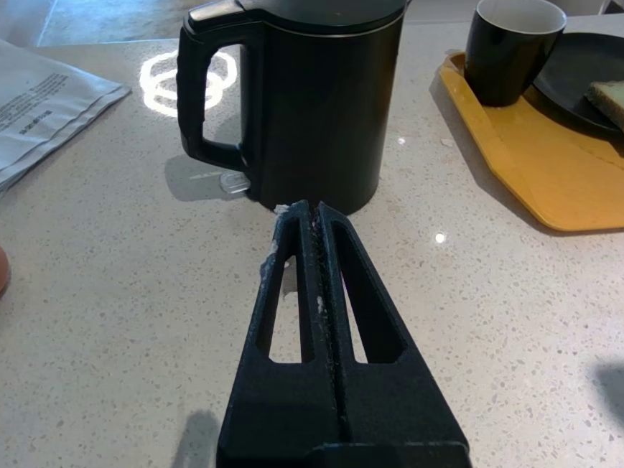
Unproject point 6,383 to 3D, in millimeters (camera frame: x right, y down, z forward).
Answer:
(-225, 111, 319)

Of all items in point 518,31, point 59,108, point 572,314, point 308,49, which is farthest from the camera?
point 59,108

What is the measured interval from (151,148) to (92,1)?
2.450 metres

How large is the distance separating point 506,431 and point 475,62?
389 mm

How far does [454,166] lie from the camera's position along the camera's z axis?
1.641ft

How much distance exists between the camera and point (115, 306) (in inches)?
14.43

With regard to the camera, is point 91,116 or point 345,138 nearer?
point 345,138

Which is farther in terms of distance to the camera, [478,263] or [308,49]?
[478,263]

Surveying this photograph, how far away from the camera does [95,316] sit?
1.180 feet

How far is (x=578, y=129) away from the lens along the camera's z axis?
1.783 feet

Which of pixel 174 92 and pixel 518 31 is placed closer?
pixel 518 31

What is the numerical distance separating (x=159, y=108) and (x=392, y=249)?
321mm

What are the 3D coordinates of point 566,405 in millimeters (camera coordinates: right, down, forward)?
(180, 122, 342)

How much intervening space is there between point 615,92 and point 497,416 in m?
0.407

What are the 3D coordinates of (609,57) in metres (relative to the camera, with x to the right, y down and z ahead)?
(0.373, -0.222, 0.615)

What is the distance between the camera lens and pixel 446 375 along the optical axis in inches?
13.82

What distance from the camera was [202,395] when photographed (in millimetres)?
326

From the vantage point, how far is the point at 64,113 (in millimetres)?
510

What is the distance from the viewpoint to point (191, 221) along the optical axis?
0.430 meters

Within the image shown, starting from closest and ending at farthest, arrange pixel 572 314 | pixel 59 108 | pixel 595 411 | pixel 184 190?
pixel 595 411 → pixel 572 314 → pixel 184 190 → pixel 59 108

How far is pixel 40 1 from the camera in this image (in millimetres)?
2376

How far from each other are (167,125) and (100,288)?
0.730 ft

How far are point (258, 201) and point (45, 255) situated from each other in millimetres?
200
